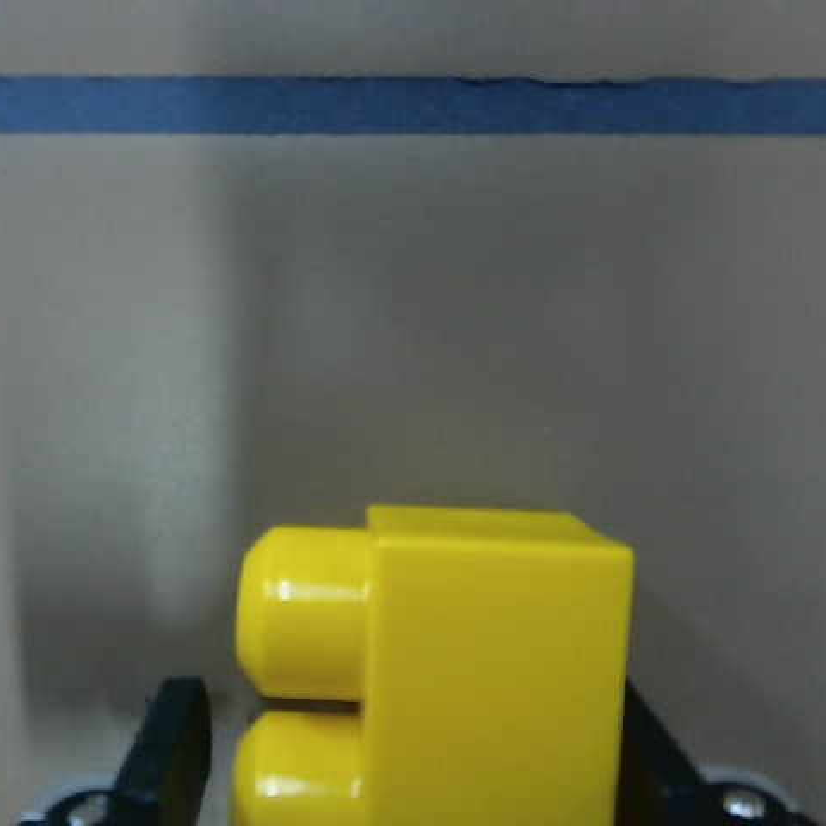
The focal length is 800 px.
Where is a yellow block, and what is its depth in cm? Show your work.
Position in the image: (472, 627)
Edges: (243, 664), (623, 674)
Apparent size = sqrt((623 - 243)**2 + (674 - 664)**2) = 380 px
Actual size ~ 5.6 cm
Distance from the camera = focal length * actual size / apparent size = 800 * 5.6 / 380 = 11.8 cm
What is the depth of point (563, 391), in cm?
14.5
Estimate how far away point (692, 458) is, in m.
0.147
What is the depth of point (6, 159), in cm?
14.1
